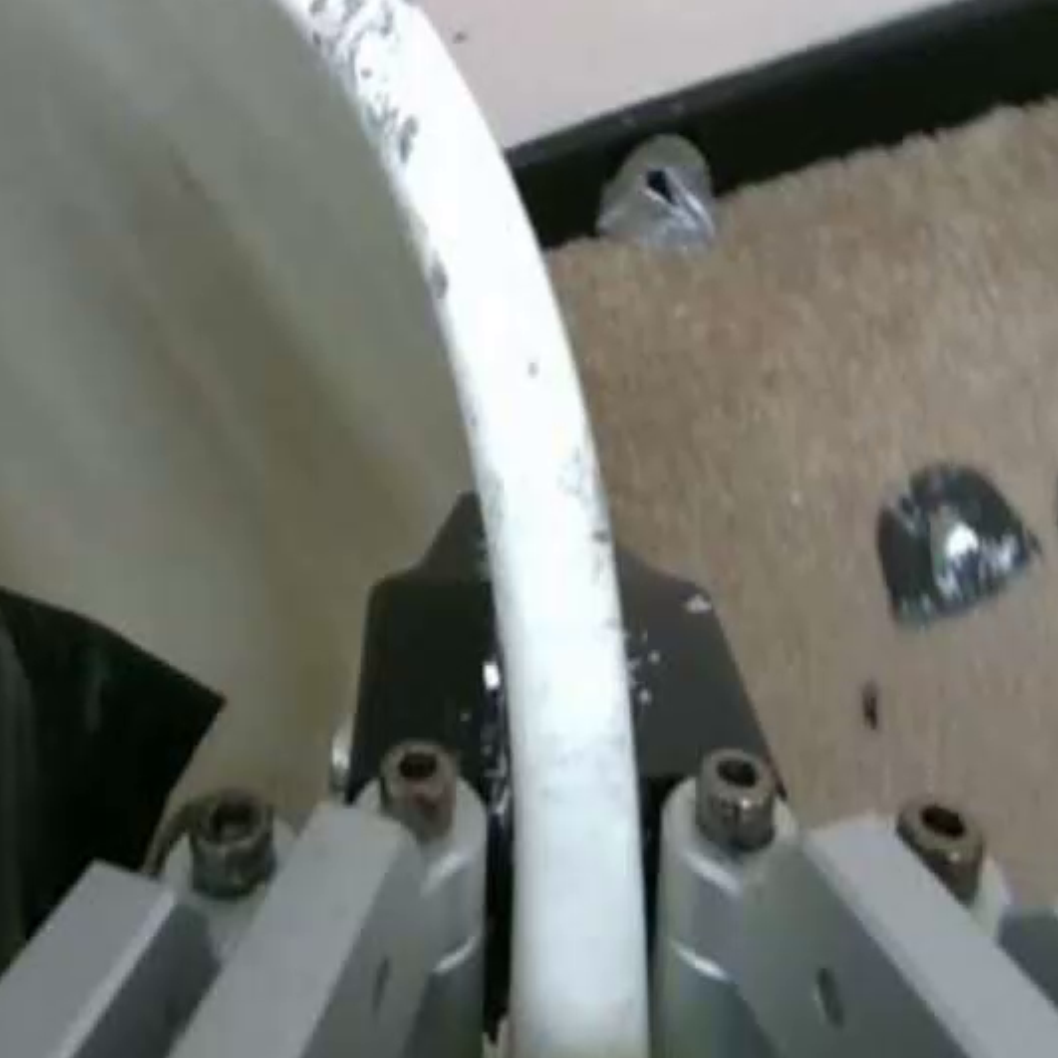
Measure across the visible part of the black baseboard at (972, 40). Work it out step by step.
True span ≈ 4.9 cm
Opposite edges: (960, 3), (994, 107)
Span in pixels = sqrt((994 - 960)^2 + (107 - 3)^2) = 109 px
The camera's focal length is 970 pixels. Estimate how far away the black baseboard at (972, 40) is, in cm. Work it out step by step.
Depth = focal length * true span / span in pixels = 970 * 4.9 / 109 = 43.6 cm
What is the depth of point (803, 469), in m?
0.44
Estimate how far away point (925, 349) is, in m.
0.44
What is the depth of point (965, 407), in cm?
42.4
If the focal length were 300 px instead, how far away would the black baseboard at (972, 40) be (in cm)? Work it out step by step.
Depth = focal length * true span / span in pixels = 300 * 4.9 / 109 = 13.5 cm
